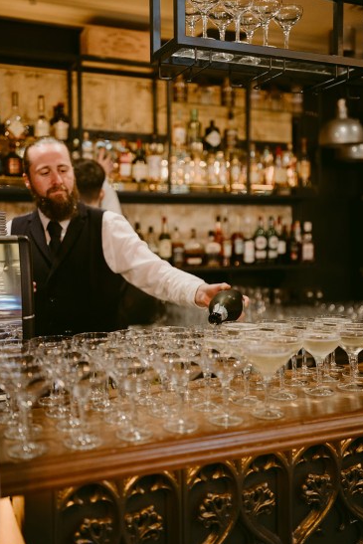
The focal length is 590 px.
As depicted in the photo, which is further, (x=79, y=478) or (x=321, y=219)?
(x=321, y=219)

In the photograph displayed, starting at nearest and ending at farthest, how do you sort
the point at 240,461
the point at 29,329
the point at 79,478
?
the point at 79,478 → the point at 240,461 → the point at 29,329

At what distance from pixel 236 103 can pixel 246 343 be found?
11.8ft

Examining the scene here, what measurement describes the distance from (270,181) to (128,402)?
137 inches

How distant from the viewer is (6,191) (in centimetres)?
386

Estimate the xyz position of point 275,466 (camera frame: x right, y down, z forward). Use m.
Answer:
(0.27, 0.55, 1.67)

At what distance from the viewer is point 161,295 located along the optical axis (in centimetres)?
289

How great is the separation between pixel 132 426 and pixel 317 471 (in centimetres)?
62

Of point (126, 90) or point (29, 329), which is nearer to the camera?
point (29, 329)

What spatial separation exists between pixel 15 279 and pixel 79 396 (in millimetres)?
802

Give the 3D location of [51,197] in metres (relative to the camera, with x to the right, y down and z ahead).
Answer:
(-0.65, -0.37, 2.90)

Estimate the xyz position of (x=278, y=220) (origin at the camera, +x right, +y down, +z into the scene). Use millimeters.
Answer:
(827, -439, 4978)

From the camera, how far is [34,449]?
136 centimetres

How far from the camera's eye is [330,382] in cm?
196

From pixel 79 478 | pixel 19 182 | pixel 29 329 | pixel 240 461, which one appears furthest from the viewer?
pixel 19 182

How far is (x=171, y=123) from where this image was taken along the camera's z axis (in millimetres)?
4555

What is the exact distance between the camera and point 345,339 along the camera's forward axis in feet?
6.26

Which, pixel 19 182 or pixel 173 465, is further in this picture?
pixel 19 182

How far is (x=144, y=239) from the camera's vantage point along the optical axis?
4612 millimetres

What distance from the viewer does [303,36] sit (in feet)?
15.8

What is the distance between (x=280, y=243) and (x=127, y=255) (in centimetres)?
219

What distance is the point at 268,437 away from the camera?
4.87ft

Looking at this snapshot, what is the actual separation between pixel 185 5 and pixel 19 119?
233cm
